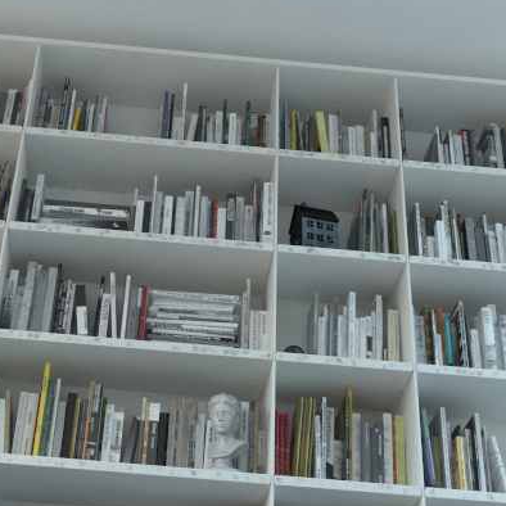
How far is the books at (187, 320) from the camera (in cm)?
361.5
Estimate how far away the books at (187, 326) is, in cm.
358.9
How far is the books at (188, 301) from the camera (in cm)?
363.7
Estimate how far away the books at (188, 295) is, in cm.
365.0
